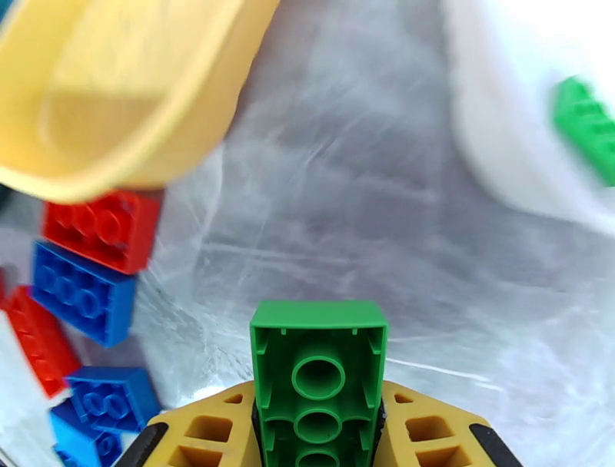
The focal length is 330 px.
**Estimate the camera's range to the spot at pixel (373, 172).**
About 0.135 metres.

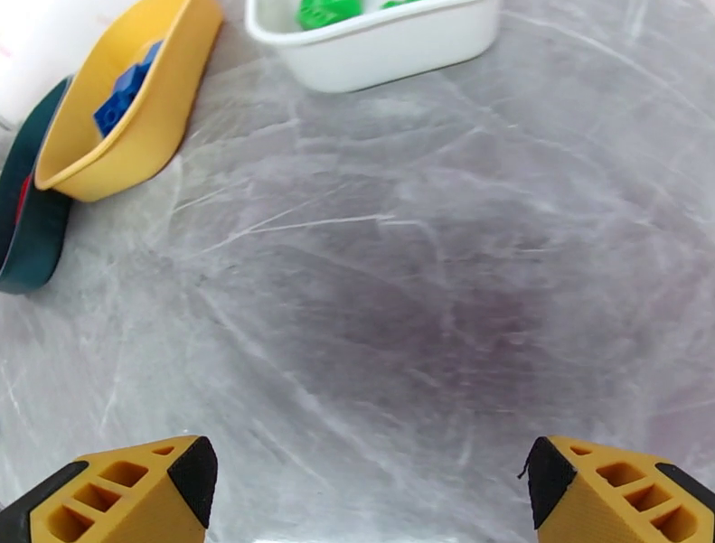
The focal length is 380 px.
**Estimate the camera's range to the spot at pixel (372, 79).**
About 0.207 metres.

